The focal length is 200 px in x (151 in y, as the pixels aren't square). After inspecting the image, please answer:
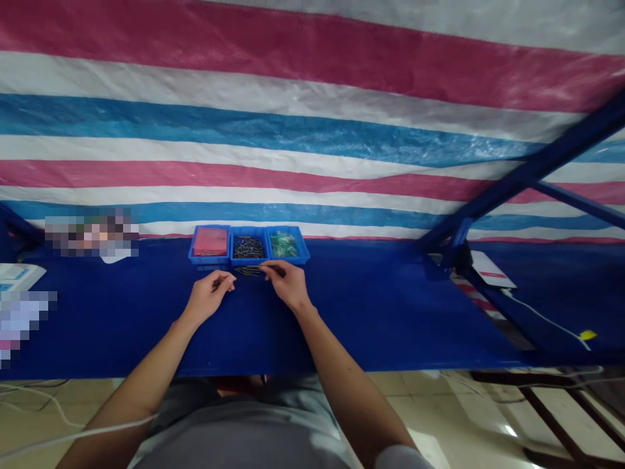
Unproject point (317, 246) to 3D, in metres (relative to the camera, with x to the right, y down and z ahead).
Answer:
(0.010, 0.050, 0.683)

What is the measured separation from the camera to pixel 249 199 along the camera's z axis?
498mm

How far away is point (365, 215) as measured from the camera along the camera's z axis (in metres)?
0.63

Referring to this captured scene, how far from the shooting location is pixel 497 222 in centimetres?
76.2

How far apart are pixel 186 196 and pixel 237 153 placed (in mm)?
185

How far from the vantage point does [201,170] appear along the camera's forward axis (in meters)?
0.41

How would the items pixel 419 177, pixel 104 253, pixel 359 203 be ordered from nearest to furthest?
pixel 104 253
pixel 419 177
pixel 359 203

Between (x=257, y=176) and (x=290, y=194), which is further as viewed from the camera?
(x=290, y=194)

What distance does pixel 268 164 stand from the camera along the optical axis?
42.2 centimetres

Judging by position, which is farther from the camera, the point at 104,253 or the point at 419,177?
the point at 419,177

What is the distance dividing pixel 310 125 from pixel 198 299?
0.47 m

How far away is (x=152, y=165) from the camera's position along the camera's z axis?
0.36m

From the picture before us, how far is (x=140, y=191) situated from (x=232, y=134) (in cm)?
27.1

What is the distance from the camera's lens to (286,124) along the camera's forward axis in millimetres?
365

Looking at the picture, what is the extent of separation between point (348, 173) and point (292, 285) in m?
0.33

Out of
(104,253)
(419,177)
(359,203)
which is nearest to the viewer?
(104,253)

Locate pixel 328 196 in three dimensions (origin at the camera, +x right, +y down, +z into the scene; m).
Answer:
(0.036, -0.132, 0.568)

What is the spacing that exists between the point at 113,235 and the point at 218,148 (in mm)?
377

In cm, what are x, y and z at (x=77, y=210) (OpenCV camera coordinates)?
(-50.8, -7.1, 32.5)

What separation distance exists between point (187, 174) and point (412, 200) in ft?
1.84

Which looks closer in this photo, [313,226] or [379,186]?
[379,186]

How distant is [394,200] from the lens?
1.999 feet

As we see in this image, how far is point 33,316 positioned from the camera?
0.27 meters
